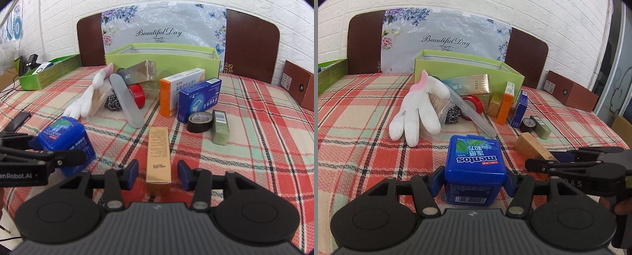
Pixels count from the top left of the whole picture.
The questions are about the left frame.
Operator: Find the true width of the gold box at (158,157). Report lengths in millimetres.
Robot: Around 24 mm, I'd say.
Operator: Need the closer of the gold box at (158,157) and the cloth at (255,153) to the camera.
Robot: The gold box is the nearer one.
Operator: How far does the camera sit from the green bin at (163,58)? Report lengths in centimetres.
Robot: Looks like 29.1 cm.
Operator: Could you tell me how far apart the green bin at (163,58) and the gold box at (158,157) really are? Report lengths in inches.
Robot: Roughly 9.0 in in a straight line.
